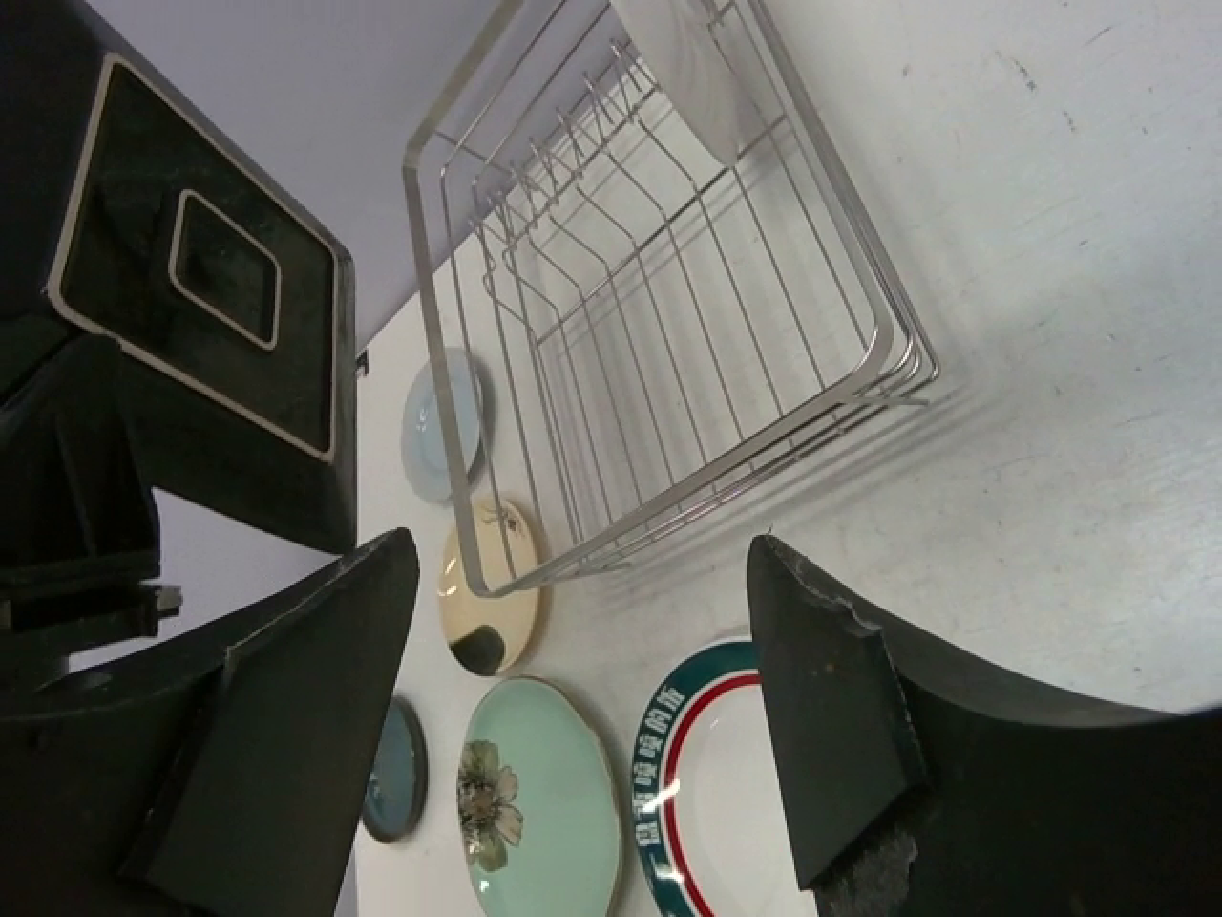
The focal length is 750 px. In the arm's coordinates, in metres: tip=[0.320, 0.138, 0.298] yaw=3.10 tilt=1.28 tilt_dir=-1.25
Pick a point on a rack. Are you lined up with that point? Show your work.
Rack: pixel (650, 287)
Going straight down, the gripper lands at: (1075, 601)
Error right in the image ≈ -0.250 m
Error up in the image ≈ 0.234 m
Image right, in the arm's axes = (cos(yaw), sin(yaw)) = (cos(3.10), sin(3.10)) = (-0.999, 0.042)
Image up, in the arm's axes = (-sin(yaw), cos(yaw)) = (-0.042, -0.999)
Move = error right × image right + error up × image up = -0.250 × (-0.999, 0.042) + 0.234 × (-0.042, -0.999) = (0.240, -0.244) m
Goal = tip + move = (0.320, 0.138) + (0.240, -0.244) = (0.560, -0.106) m
Length of the move = √(0.240² + (-0.244)²) = 0.342 m
Lined up (within 0.02 m)? 0.342 ≥ 0.02, so no
